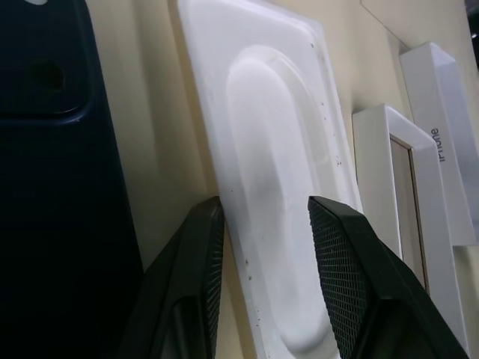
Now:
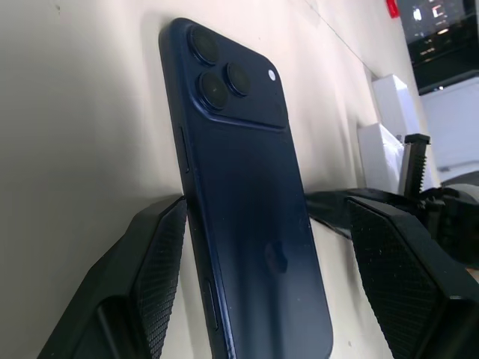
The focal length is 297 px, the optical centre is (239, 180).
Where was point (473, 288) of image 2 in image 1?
on the gripper
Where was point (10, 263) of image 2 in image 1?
out of view
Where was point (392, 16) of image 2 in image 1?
out of view
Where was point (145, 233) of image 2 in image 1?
on the gripper
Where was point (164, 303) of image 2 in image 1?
on the gripper
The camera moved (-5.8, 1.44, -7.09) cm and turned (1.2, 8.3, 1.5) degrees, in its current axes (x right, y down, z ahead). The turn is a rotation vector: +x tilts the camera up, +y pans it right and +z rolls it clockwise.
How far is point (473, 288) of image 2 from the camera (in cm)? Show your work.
Match in image 1: it moves with the camera, so can't triangulate
Depth by eye ≈ 5.7 cm
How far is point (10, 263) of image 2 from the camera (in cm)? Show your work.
Match in image 1: out of view, so can't triangulate
Depth by eye ≈ 6.5 cm
